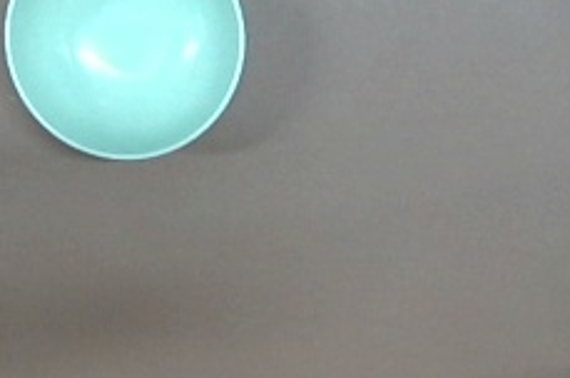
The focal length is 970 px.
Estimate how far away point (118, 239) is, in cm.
62.3
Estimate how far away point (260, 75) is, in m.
0.598
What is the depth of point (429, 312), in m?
0.629
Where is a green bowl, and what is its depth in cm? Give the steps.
Location: (125, 23)
Opposite edges: (6, 38), (245, 38)
Size in pixels = 245 − 6 = 239 px
Physical size ≈ 13.8 cm
Distance from the camera = focal length × physical size / size in pixels = 970 × 13.8 / 239 = 56.0 cm
